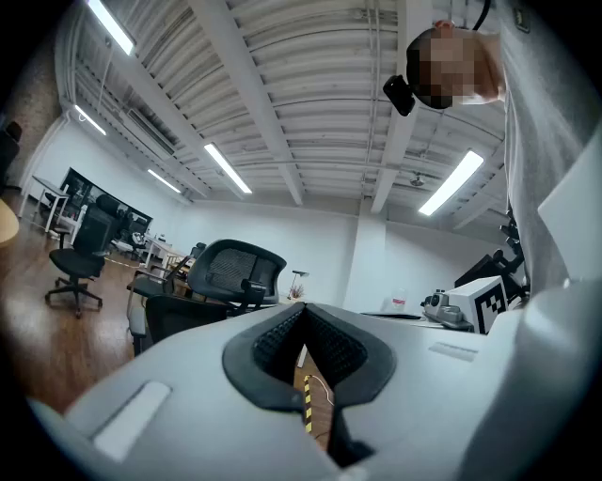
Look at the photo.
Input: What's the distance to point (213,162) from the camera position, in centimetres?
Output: 244
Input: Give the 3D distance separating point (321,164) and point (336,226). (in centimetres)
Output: 126
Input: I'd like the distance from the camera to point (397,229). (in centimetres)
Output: 259
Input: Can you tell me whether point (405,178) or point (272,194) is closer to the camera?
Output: point (405,178)
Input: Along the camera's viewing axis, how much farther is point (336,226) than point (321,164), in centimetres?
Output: 62
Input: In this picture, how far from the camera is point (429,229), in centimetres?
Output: 234
